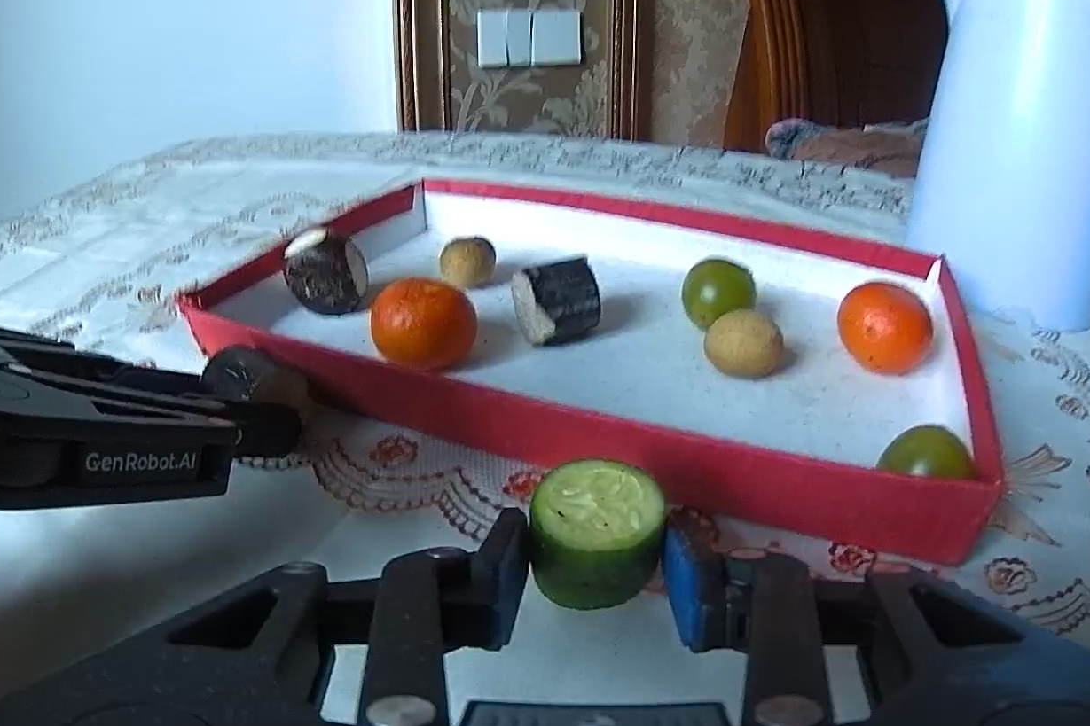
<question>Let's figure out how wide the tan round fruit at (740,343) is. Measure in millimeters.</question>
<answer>Approximately 32 millimeters.</answer>
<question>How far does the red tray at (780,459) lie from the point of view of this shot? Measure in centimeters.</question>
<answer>Approximately 17.7 centimeters.</answer>
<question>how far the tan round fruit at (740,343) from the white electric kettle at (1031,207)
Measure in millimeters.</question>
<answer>Approximately 213 millimeters.</answer>
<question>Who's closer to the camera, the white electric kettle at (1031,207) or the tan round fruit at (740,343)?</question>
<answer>The tan round fruit.</answer>
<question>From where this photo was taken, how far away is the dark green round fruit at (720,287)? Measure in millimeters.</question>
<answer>Approximately 282 millimeters.</answer>
